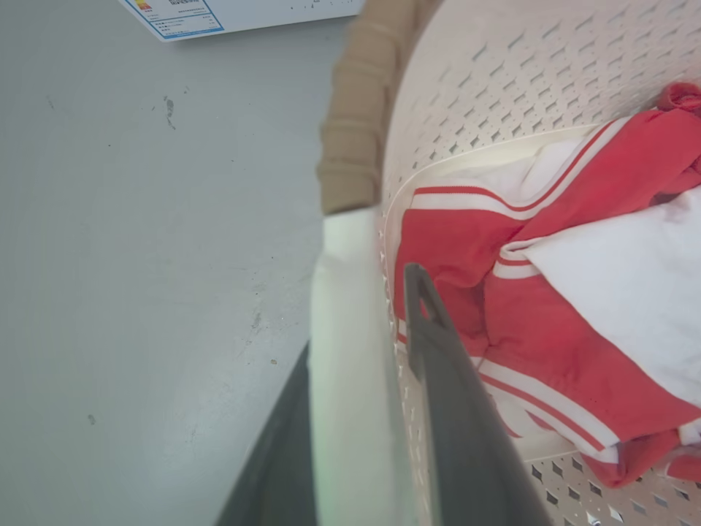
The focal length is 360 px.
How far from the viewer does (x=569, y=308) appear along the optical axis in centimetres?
17.5

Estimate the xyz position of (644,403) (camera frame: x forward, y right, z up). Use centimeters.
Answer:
(16.7, 15.2, -7.4)

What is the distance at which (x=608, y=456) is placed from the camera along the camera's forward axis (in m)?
0.183

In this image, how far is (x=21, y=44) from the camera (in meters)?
0.457

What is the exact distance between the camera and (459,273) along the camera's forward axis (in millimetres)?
193

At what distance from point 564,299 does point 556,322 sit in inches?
0.52

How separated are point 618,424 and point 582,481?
4.5 cm

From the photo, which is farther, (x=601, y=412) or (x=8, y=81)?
(x=8, y=81)

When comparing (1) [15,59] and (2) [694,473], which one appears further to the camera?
(1) [15,59]

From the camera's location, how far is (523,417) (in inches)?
7.73

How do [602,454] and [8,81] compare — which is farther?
[8,81]

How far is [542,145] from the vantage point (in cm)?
18.6

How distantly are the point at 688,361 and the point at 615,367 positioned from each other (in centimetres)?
3.9

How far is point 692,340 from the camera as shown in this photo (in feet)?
0.541

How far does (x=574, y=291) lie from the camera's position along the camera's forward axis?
0.171m

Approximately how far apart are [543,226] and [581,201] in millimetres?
25

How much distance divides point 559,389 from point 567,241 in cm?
8.0

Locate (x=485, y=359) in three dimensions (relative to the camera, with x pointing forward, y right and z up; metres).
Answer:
(0.202, 0.079, -0.056)

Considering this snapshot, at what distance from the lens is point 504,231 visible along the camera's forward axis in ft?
0.613

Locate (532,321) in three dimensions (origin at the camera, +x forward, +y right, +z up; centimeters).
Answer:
(18.3, 9.7, -3.2)

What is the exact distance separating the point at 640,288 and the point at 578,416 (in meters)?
0.074
